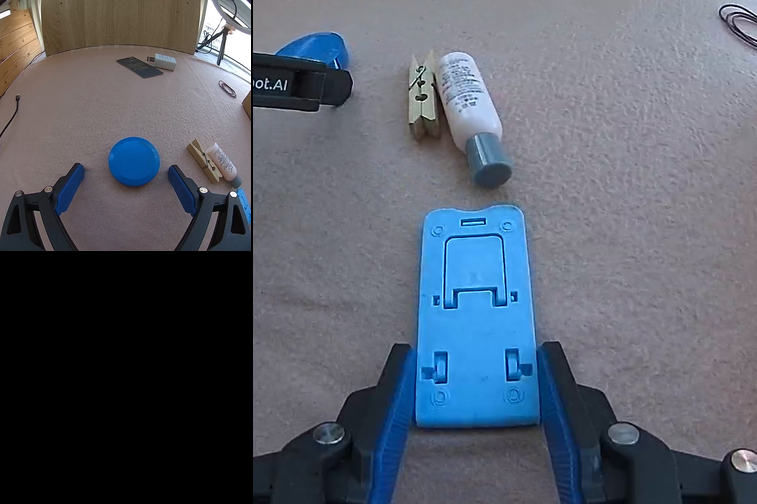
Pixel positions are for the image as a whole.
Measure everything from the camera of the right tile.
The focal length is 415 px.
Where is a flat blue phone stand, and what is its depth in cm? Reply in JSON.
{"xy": [475, 314], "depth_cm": 12.7}
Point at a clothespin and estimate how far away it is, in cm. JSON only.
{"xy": [422, 94], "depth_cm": 17.8}
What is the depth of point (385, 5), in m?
0.251
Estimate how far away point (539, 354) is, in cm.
11.3
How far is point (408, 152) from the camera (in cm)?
17.5
